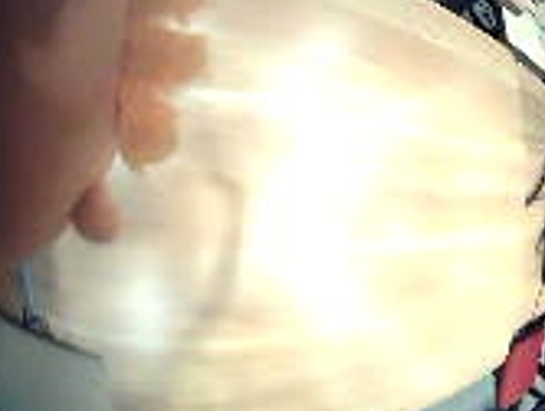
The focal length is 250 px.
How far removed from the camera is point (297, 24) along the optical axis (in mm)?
260

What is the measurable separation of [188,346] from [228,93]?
281 millimetres

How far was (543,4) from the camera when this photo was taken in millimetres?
335

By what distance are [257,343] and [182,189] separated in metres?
0.186

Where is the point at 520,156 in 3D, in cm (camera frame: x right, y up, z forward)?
(47.2, 8.1, 30.8)

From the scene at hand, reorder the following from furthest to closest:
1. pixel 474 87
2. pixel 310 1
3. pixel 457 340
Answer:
pixel 457 340 > pixel 474 87 > pixel 310 1

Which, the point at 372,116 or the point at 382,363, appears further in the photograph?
the point at 382,363

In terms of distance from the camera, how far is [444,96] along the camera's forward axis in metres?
0.284

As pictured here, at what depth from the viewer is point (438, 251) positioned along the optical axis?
0.972ft

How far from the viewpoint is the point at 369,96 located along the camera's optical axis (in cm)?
27.4

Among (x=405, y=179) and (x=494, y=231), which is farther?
(x=494, y=231)

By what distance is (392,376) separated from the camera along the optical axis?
0.987ft

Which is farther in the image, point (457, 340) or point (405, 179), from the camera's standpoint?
point (457, 340)

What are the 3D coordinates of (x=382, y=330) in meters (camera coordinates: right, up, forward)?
(0.132, -0.172, 0.294)

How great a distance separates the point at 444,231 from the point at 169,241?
1.148 ft

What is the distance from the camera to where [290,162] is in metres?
0.271

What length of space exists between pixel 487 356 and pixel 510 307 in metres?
0.114

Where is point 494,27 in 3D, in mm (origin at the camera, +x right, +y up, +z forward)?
(1250, 1077, 810)

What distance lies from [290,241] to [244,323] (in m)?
0.107

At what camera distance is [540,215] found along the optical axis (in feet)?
1.251

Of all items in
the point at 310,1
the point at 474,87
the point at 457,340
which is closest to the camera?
the point at 310,1

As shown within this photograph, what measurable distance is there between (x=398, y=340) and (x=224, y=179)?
0.307 meters

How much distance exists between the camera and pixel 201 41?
252 mm
